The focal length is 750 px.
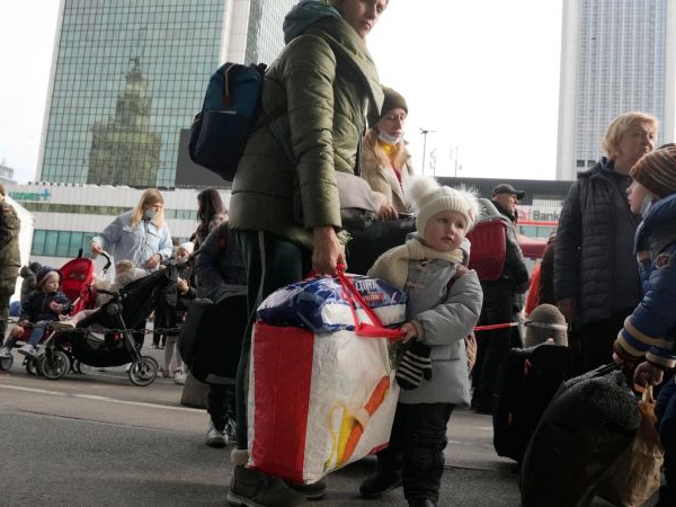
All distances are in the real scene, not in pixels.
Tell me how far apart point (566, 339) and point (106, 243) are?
5204mm

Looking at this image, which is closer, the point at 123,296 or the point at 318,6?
the point at 318,6

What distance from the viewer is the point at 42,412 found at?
4.69 m

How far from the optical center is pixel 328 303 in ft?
7.41

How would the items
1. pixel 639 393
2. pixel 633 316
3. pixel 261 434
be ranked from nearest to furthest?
pixel 261 434 → pixel 633 316 → pixel 639 393

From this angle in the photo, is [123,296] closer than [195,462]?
No

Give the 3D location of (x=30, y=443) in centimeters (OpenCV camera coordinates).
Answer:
(-149, 92, 366)

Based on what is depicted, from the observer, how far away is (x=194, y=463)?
353 cm

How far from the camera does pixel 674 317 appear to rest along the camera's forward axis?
265 centimetres

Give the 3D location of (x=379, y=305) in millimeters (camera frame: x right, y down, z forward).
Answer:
(140, 179, 2574)

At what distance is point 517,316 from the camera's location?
6.09m

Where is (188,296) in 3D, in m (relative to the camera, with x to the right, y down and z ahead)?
(-1.69, 0.49, 8.53)

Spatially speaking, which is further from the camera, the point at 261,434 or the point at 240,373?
the point at 240,373

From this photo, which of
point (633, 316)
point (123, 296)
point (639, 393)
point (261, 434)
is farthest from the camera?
point (123, 296)

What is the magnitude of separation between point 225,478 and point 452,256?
1368 millimetres

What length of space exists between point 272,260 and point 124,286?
17.4 feet

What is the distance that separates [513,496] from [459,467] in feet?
2.04

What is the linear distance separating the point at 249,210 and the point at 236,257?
6.77ft

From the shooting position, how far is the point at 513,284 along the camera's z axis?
18.8 ft

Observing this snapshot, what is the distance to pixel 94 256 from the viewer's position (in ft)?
28.6

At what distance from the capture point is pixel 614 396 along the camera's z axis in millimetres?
2458

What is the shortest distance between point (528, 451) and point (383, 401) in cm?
54

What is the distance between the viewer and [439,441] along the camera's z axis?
2.75 meters
